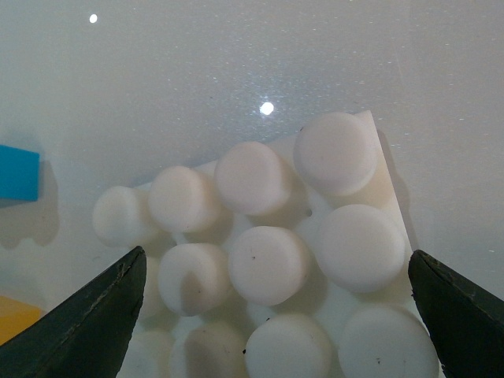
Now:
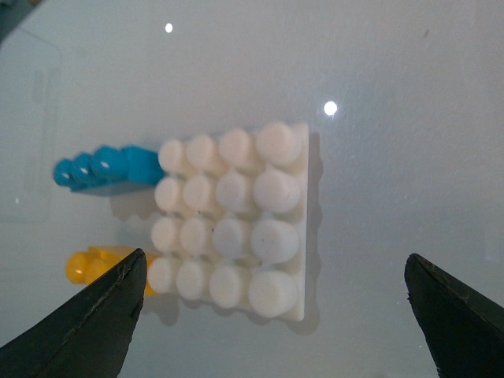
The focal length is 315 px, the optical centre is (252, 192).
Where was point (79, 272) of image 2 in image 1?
out of view
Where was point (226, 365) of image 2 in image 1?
out of view
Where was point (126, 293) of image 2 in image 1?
on the gripper
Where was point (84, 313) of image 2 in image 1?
on the gripper
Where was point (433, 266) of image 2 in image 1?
on the gripper
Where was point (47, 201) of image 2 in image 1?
out of view
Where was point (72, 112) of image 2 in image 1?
out of view
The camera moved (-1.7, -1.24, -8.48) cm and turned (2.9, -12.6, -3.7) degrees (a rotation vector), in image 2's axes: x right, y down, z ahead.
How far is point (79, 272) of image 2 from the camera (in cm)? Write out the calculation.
Match in image 1: out of view, so can't triangulate
Depth ≈ 25.0 cm
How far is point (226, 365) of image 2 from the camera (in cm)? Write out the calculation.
Match in image 1: out of view, so can't triangulate
Depth ≈ 22.5 cm
